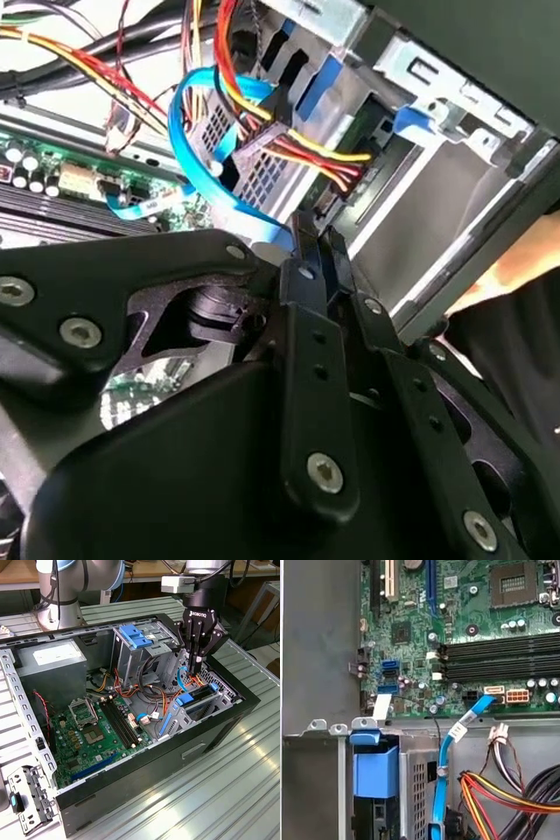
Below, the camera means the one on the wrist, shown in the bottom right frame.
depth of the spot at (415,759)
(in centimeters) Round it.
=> 23 centimeters
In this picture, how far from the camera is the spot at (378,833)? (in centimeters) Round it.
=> 20 centimeters
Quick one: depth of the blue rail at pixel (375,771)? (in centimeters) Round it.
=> 20 centimeters
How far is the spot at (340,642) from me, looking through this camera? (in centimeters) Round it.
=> 33 centimeters
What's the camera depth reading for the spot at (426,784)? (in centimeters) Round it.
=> 25 centimeters
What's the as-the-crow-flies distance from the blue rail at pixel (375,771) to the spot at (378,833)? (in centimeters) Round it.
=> 4 centimeters
